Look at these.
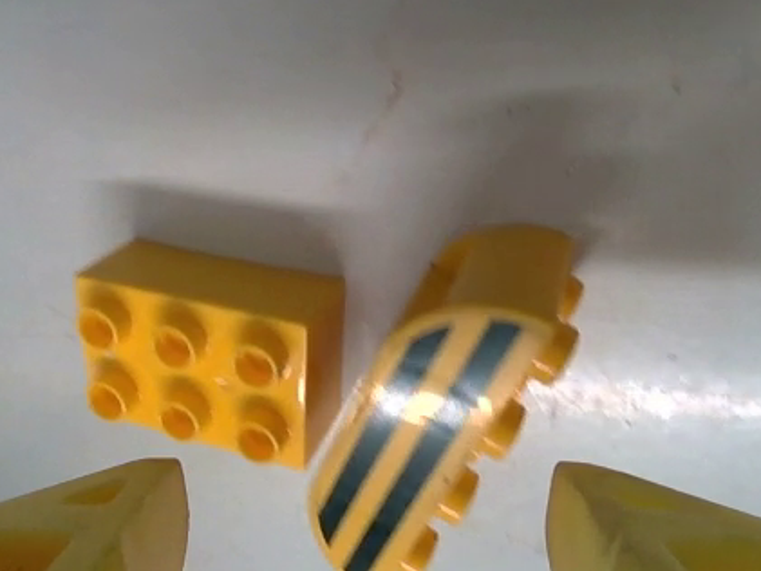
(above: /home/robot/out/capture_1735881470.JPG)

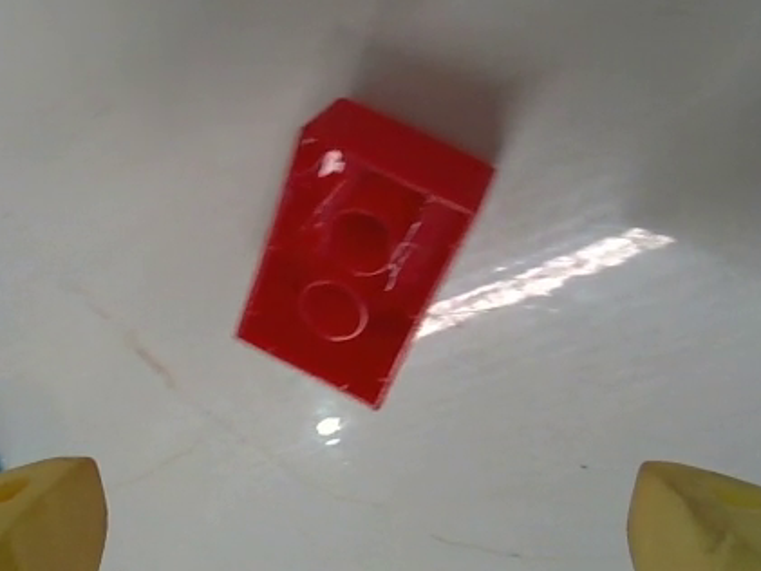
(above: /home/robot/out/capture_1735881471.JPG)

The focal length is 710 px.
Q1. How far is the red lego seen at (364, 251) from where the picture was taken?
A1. about 4.8 inches

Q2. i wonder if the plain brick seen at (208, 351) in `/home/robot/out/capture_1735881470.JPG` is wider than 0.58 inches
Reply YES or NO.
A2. YES

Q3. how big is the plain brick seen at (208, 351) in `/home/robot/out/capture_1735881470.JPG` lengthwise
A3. about 1.9 inches

